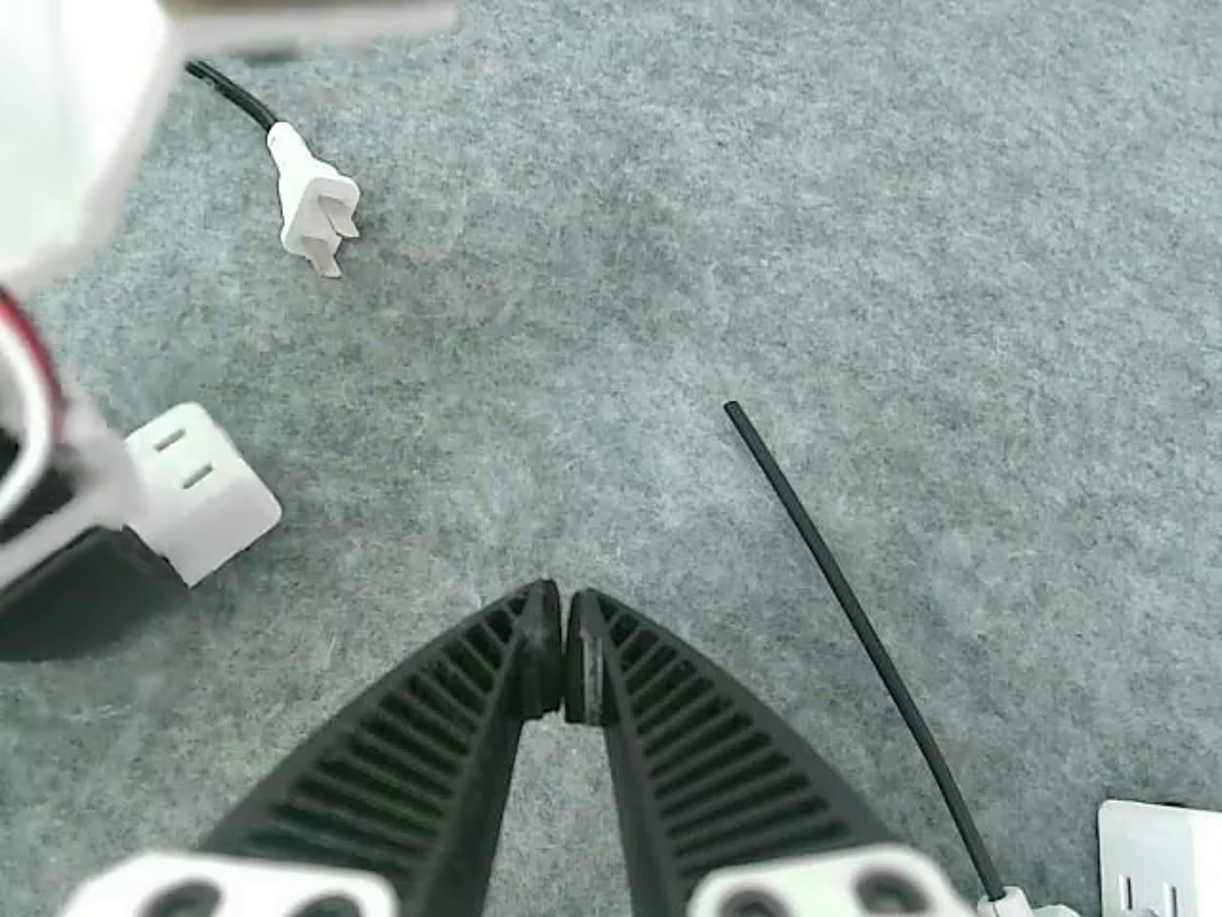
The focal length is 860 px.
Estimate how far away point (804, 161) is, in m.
0.278
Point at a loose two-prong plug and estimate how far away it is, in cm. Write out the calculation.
Location: (316, 209)
Endpoints: (279, 204), (360, 192)
Size in the image = √((360 − 279)² + (204 − 192)²) = 82 px
True size ≈ 2.2 cm
Depth = focal length × true size / size in the image = 860 × 2.2 / 82 = 23.1 cm
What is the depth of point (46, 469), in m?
0.110
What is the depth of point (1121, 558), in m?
0.243
